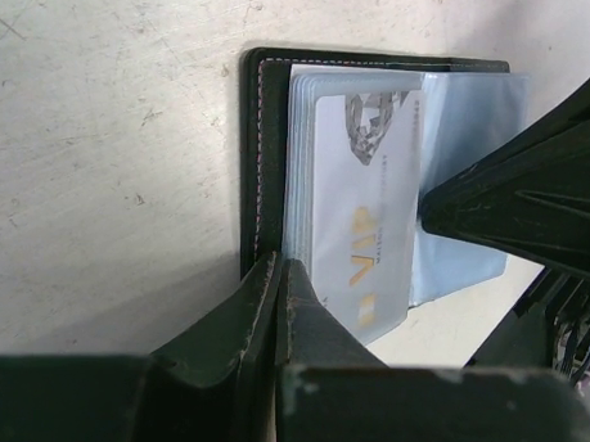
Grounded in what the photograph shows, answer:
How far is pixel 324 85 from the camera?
0.141 metres

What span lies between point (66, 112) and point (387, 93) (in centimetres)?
9.6

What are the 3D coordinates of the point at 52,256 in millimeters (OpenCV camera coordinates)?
(-53, 8, 110)

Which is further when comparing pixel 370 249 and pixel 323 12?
pixel 370 249

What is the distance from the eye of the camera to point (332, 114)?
0.475 ft

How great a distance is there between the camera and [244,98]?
0.136 meters

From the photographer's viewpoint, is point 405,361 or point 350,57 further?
point 405,361

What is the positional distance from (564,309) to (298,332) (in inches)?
13.47

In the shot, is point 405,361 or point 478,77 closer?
point 478,77

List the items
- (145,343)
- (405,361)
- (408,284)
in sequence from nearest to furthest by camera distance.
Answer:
(145,343), (408,284), (405,361)

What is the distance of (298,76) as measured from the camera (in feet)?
0.456

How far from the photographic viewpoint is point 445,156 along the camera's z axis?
0.201 m

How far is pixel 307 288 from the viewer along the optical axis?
0.114 metres

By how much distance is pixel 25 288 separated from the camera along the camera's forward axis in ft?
0.352

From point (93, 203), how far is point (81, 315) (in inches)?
1.04

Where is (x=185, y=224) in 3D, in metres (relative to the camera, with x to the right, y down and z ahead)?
(-0.028, 0.001, 0.132)

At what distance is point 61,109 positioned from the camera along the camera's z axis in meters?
0.104

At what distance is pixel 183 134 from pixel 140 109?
0.013 meters

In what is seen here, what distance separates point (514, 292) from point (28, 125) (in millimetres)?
291

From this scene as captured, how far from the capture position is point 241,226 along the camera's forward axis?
14.5 centimetres

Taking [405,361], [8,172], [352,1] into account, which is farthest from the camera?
[405,361]

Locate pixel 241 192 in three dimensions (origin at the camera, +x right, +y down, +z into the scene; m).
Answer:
(-0.015, -0.008, 0.143)

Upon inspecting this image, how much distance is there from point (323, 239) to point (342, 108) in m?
0.039
